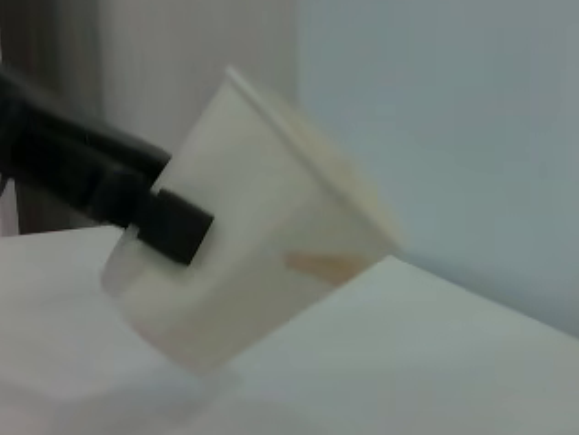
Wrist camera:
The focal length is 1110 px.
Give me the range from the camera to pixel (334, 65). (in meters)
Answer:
about 0.821 m
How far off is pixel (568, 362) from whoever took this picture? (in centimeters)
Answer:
about 60.3 cm
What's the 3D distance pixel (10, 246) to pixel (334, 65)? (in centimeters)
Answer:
about 27.4 cm
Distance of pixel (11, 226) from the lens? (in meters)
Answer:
about 1.640 m
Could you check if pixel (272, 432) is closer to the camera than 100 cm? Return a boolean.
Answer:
true
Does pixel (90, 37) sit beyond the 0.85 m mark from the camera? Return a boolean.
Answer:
true
